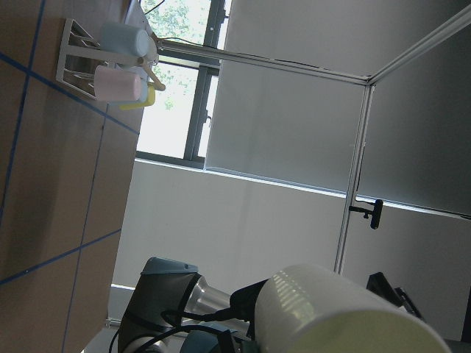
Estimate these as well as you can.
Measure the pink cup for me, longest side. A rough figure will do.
98 millimeters.
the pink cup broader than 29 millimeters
Yes.
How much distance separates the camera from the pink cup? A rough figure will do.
714 millimeters.
